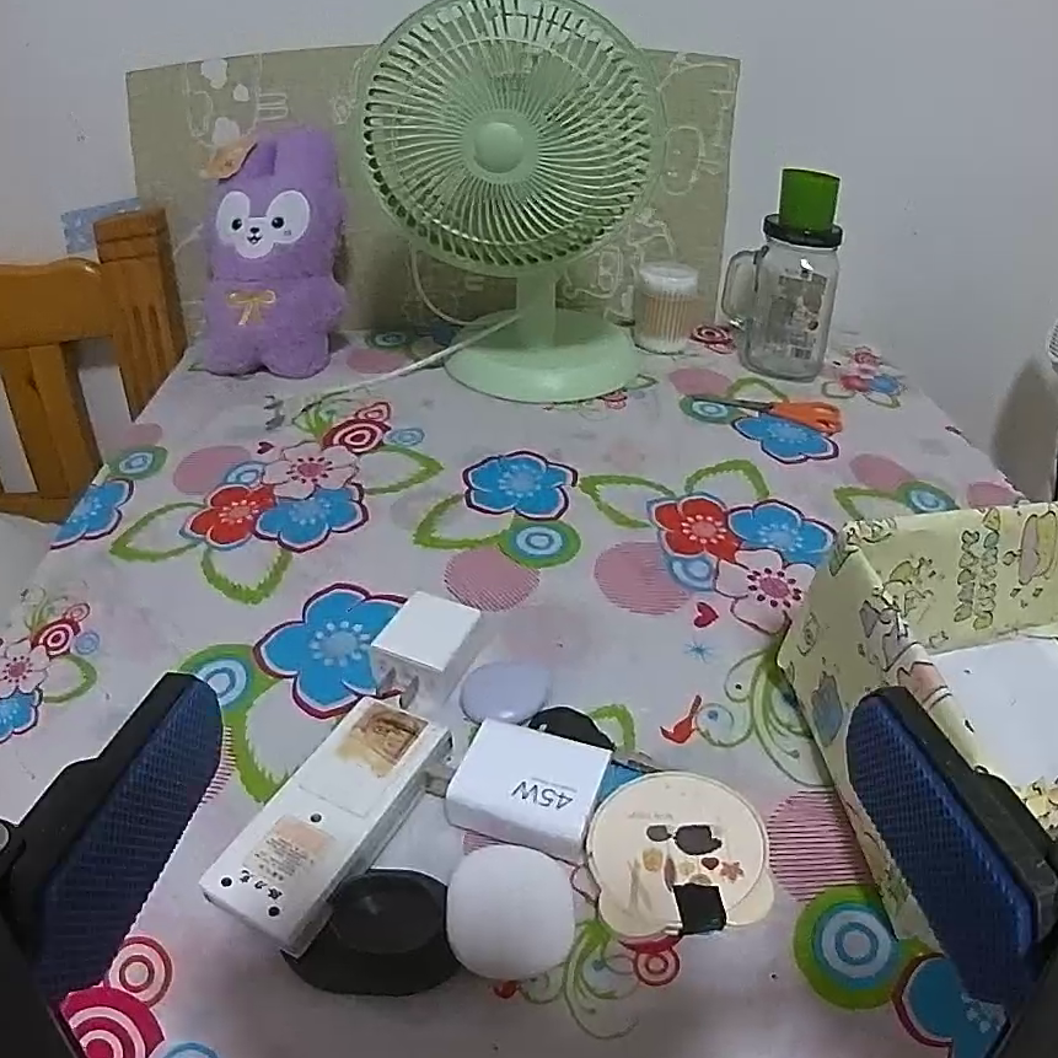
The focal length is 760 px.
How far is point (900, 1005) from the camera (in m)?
0.20
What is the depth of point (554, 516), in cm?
47.3
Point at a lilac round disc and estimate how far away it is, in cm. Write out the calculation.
Position in the image: (504, 689)
Endpoints: (461, 692), (549, 692)
Size in the image = 549 - 461 = 88 px
Real size: about 4.2 cm
Distance from the camera = focal length * real size / size in the image = 760 * 4.2 / 88 = 36.3 cm
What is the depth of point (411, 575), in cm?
42.3
